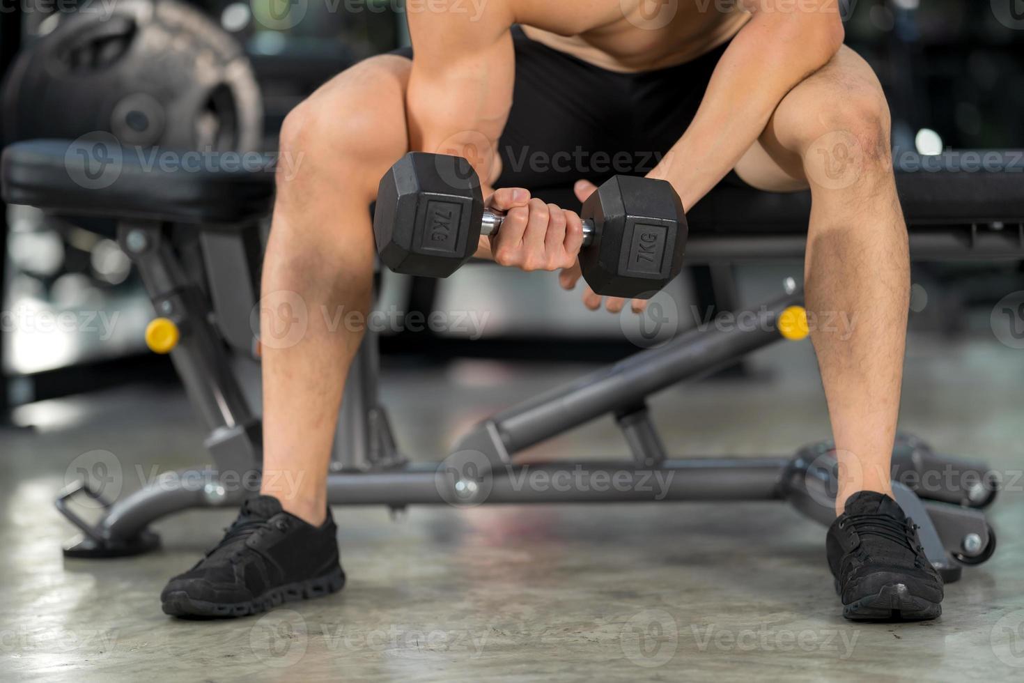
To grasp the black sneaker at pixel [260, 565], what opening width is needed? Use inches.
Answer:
About 4.1 in
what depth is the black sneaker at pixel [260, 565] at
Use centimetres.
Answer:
About 168.4 cm
